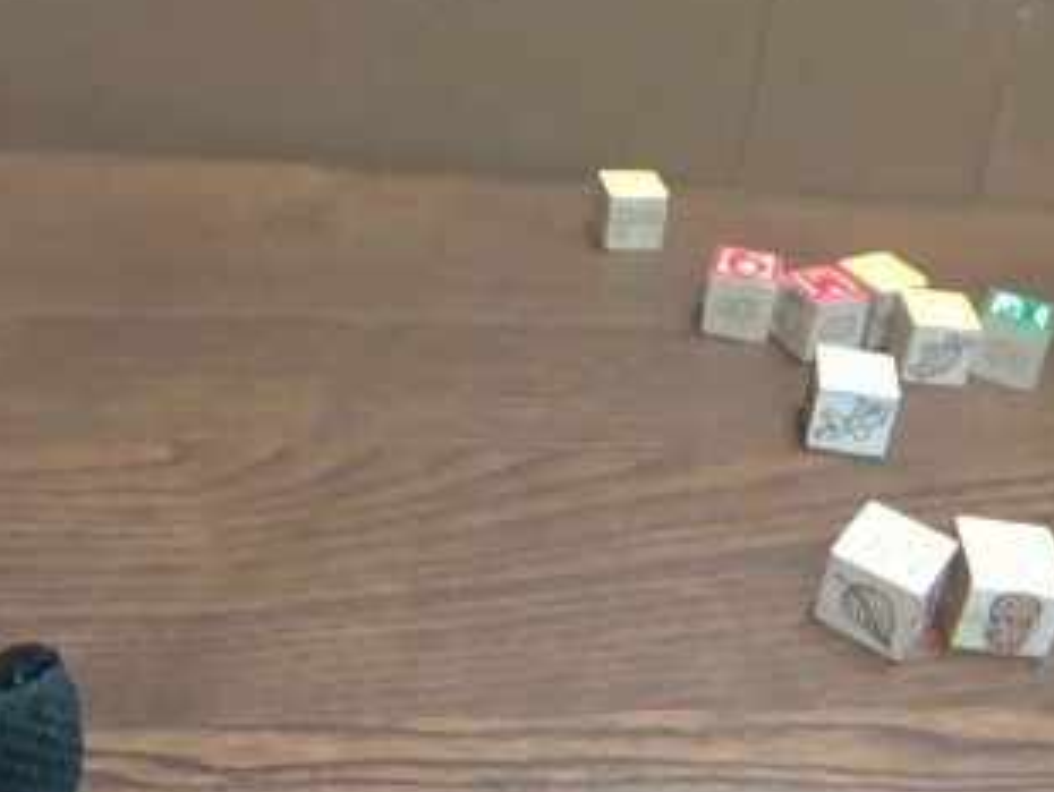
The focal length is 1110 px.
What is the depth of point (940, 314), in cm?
46.7
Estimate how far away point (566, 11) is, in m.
0.582
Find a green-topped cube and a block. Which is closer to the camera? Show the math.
Green-topped cube: at (1018, 314), depth ≈ 47.3 cm
Block: at (882, 589), depth ≈ 32.6 cm
Depths: 32.6 < 47.3
Closer: block
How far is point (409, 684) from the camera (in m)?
0.308
